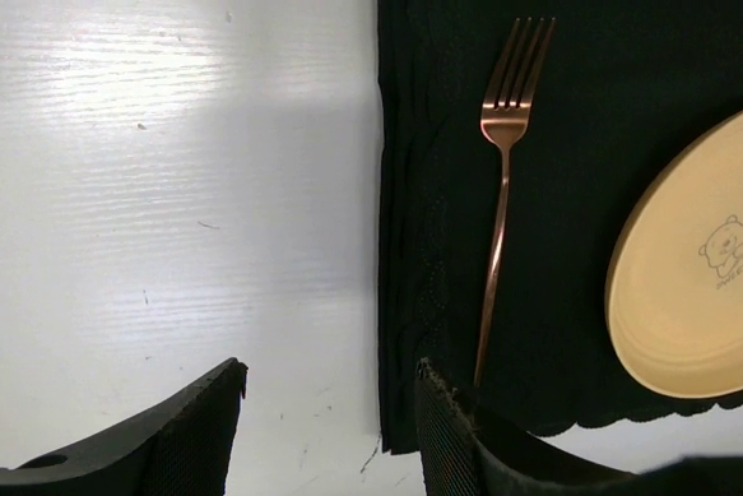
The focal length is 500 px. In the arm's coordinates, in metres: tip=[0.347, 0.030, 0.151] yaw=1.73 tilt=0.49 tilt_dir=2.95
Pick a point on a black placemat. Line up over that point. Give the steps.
Black placemat: pixel (641, 75)
Where the gripper would land: (290, 237)
Offset right in the picture ≈ 0.188 m
Offset up in the picture ≈ 0.082 m
Picture right, in the arm's axes = (cos(yaw), sin(yaw)) = (cos(1.73), sin(1.73)) = (-0.159, 0.987)
Picture up, in the arm's axes = (-sin(yaw), cos(yaw)) = (-0.987, -0.159)
Move = offset right · picture right + offset up · picture up = 0.188 · (-0.159, 0.987) + 0.082 · (-0.987, -0.159) = (-0.111, 0.173) m
New position = tip + move = (0.347, 0.030) + (-0.111, 0.173) = (0.236, 0.203) m
Length of the move = √((-0.111)² + 0.173²) = 0.206 m
Lined up before the move (within 0.02 m)? 0.206 ≥ 0.02, so no
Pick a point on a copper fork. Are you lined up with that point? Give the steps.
Copper fork: pixel (511, 89)
Where the gripper would land: (290, 237)
Offset right in the picture ≈ 0.113 m
Offset up in the picture ≈ 0.075 m
Picture right, in the arm's axes = (cos(yaw), sin(yaw)) = (cos(1.73), sin(1.73)) = (-0.159, 0.987)
Picture up, in the arm's axes = (-sin(yaw), cos(yaw)) = (-0.987, -0.159)
Move = offset right · picture right + offset up · picture up = 0.113 · (-0.159, 0.987) + 0.075 · (-0.987, -0.159) = (-0.092, 0.100) m
New position = tip + move = (0.347, 0.030) + (-0.092, 0.100) = (0.255, 0.130) m
Length of the move = √((-0.092)² + 0.100²) = 0.136 m
Lined up (within 0.02 m)? 0.136 ≥ 0.02, so no
